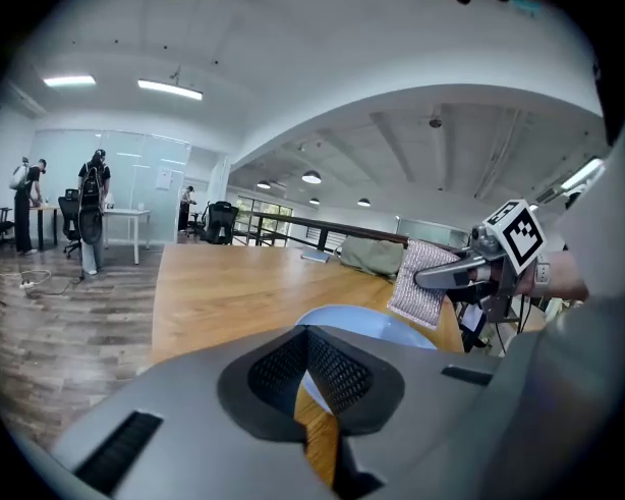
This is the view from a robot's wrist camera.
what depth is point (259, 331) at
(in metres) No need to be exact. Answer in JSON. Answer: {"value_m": 0.24}
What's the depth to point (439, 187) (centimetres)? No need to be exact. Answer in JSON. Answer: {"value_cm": 418}
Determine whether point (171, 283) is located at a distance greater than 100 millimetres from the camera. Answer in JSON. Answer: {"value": true}
